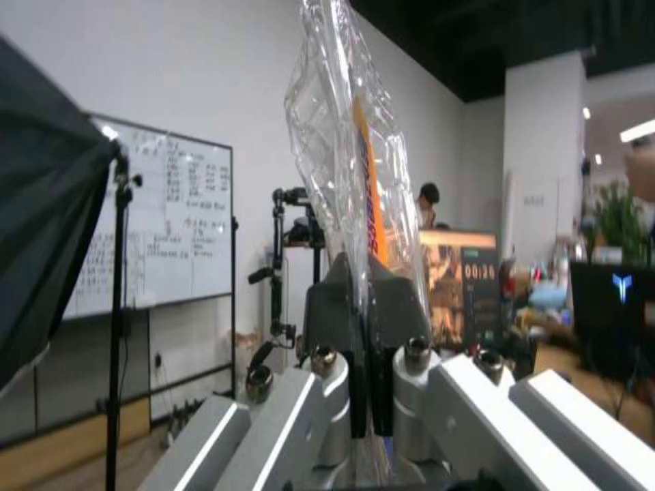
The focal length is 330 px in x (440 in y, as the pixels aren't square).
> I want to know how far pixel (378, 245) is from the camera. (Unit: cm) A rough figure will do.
15 cm.
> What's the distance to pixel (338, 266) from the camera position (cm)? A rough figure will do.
Estimated at 13 cm.
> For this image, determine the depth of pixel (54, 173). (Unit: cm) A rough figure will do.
Its depth is about 66 cm.
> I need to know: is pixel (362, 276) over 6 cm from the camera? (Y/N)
Y
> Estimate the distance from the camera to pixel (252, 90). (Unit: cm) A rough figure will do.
I'd estimate 238 cm.
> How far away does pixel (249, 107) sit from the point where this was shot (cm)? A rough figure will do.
I'd estimate 240 cm.
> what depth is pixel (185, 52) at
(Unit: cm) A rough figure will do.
I'd estimate 203 cm.
